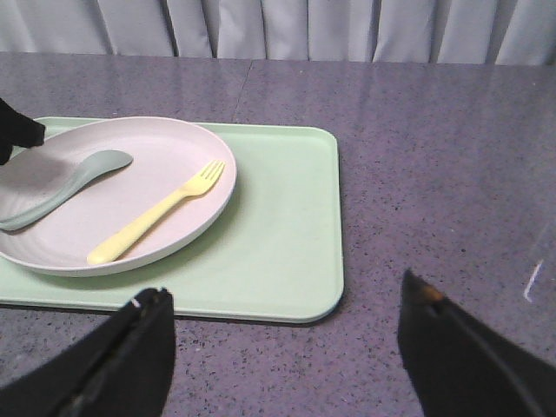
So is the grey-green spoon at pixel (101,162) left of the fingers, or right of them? left
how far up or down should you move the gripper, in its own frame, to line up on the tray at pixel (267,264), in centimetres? 10.3 cm down
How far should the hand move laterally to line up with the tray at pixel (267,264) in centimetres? 1.1 cm to the left
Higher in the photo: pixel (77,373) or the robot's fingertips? the robot's fingertips
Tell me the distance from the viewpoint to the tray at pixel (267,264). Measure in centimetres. about 35.1 cm
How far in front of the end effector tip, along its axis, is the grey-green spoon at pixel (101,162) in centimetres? about 32.6 cm
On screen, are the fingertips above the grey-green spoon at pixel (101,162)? no
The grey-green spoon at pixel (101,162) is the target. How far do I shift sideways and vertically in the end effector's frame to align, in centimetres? 18.4 cm to the left, then 4.9 cm down
